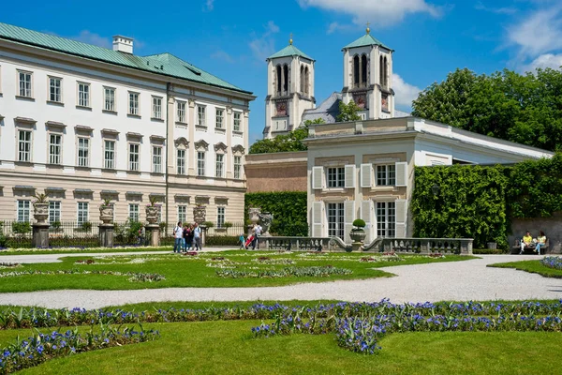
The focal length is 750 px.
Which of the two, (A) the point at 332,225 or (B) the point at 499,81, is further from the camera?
(B) the point at 499,81

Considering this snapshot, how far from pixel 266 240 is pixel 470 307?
27.2 metres

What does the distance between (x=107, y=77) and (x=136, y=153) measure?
5635 millimetres

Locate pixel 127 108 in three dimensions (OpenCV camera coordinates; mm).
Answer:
(-10548, -5451, 51812)

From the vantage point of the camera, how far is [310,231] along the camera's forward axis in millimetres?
44812

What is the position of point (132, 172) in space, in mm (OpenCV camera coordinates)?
(-10281, -1070, 52094)

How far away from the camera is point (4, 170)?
145 ft

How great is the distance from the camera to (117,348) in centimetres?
924

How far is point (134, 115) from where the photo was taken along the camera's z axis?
171ft

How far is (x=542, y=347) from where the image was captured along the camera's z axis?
30.1ft

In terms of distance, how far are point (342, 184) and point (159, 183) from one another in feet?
52.2

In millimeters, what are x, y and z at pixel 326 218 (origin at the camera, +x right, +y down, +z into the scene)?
(2668, 1843, 44188)

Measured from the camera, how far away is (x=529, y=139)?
5634 centimetres

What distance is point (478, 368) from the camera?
8188 mm

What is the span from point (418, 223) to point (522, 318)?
97.7 ft

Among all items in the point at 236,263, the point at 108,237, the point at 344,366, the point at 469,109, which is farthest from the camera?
the point at 469,109

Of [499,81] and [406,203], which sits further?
[499,81]

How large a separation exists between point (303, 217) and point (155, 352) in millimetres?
43672

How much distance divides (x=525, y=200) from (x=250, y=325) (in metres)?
29.1

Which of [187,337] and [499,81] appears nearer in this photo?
[187,337]

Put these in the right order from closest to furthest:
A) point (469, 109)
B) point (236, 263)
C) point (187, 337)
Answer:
point (187, 337), point (236, 263), point (469, 109)

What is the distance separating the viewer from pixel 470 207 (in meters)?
38.5

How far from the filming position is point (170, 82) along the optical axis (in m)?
54.8
